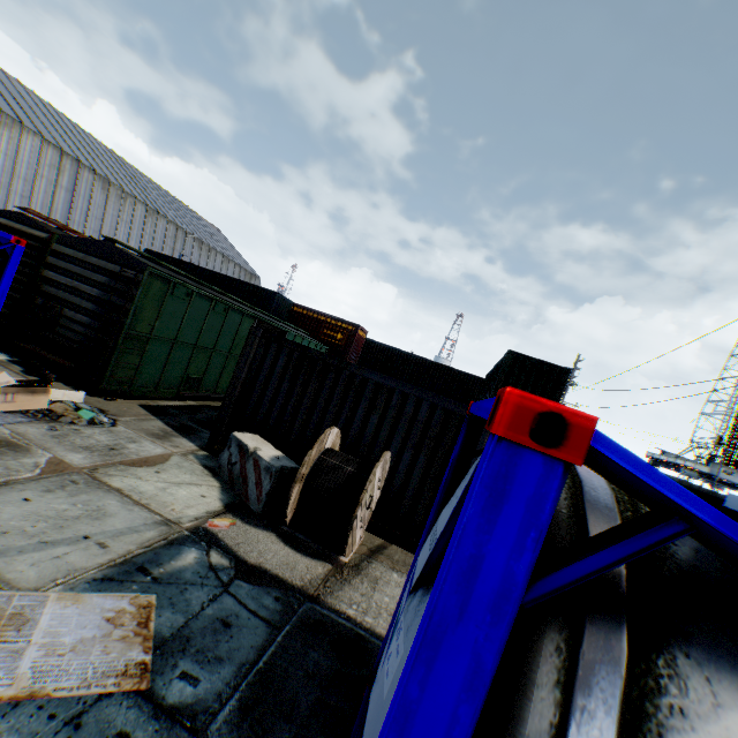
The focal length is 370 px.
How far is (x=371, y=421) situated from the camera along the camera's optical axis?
7504mm

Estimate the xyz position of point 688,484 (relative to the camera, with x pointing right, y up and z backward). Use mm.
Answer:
(1378, -499, -1589)

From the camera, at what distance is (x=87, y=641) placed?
309 cm

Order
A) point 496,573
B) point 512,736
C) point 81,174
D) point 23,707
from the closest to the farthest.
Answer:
1. point 496,573
2. point 512,736
3. point 23,707
4. point 81,174

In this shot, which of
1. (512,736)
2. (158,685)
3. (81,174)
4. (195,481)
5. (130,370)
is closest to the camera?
(512,736)

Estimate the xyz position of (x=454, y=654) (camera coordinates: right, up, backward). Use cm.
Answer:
(22, -73, -94)

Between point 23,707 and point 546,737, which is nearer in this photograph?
point 546,737

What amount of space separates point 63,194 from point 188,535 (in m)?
38.9

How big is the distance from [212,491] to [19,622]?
3488 millimetres

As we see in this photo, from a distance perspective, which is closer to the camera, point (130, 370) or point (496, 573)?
point (496, 573)

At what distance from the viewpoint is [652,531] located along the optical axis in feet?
3.14

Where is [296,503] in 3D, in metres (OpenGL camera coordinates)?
(-1.15, -2.14, -5.88)

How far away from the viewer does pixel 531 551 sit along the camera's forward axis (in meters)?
0.93

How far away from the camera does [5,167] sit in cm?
2714

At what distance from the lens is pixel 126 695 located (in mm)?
2791

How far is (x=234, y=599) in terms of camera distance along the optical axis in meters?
4.18

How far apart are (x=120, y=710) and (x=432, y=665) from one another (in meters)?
3.13

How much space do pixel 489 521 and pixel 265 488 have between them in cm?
598

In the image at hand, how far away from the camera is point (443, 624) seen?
958mm

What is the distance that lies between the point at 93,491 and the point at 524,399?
20.6ft

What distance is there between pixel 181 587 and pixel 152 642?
2.55 ft

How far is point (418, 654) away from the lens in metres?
0.96

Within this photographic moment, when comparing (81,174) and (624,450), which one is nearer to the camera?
(624,450)
